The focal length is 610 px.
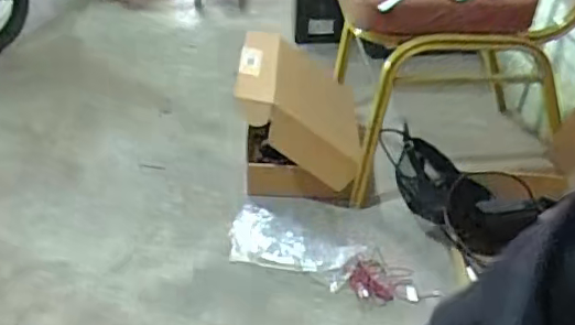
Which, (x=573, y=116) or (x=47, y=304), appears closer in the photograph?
(x=47, y=304)

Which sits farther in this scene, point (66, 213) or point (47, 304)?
point (66, 213)

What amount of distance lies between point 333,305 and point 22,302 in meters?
0.556

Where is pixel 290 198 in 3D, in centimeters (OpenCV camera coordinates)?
(0.6, 7.8, 131.2)

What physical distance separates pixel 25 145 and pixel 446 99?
40.02 inches

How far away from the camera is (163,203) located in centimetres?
130.9

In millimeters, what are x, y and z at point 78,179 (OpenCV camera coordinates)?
(-468, 37, 1355)

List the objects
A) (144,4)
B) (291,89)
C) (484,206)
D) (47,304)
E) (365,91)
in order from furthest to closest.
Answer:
(144,4), (365,91), (291,89), (484,206), (47,304)

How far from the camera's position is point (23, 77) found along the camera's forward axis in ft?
4.519

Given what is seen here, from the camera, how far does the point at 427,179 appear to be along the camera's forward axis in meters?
1.261

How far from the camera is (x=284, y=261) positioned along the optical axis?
3.784 ft

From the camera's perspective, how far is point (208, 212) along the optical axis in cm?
130.8

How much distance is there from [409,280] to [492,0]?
54.3 cm

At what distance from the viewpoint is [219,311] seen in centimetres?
109.4

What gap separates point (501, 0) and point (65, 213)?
93.8 cm

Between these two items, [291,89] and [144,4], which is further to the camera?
[144,4]

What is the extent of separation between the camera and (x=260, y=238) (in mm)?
1179

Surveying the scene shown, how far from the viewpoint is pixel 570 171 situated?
127.4cm

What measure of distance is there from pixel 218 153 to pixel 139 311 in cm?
42.5

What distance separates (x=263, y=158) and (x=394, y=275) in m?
0.355

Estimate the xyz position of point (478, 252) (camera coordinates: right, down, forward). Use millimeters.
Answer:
(367, 174, 1196)

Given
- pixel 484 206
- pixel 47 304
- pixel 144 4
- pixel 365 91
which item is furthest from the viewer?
pixel 144 4

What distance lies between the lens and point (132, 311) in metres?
1.082
